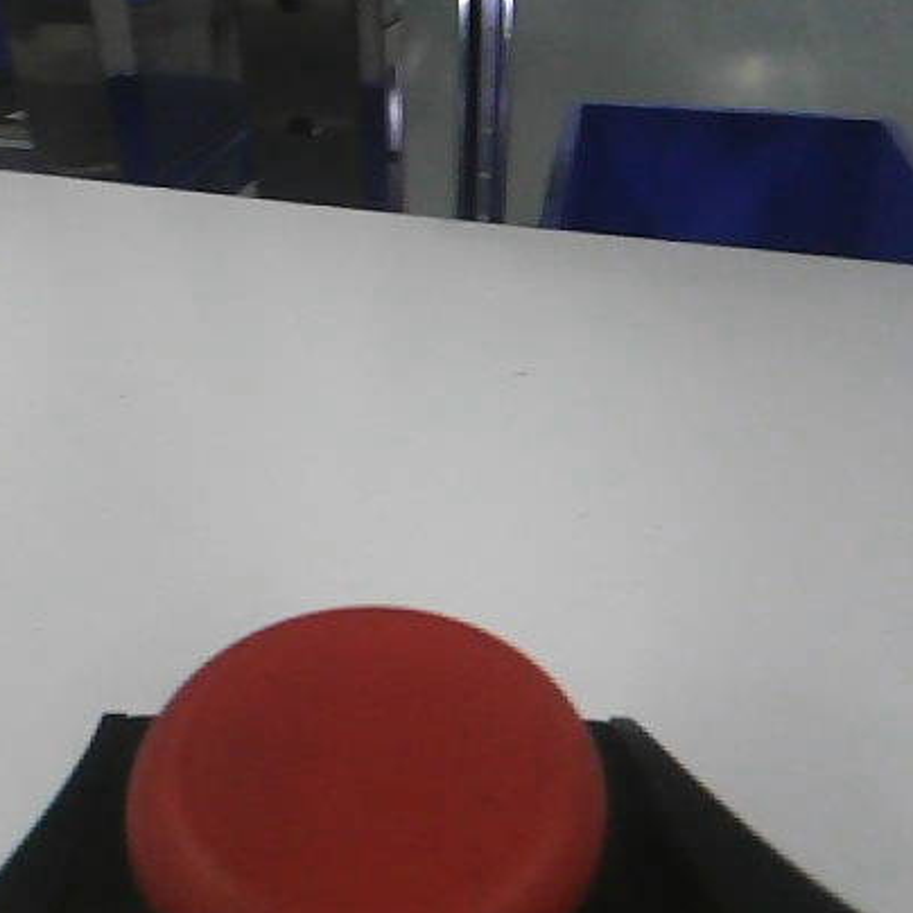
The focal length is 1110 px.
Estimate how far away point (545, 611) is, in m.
0.185
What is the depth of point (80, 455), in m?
0.222
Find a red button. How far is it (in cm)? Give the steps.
Location: (364, 798)
Opposite edges: (127, 809), (604, 809)
Size in pixels = 604 − 127 = 477 px
Real size ≈ 3.9 cm
Distance = focal length × real size / size in pixels = 1110 × 3.9 / 477 = 9.1 cm
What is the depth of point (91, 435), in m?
0.227
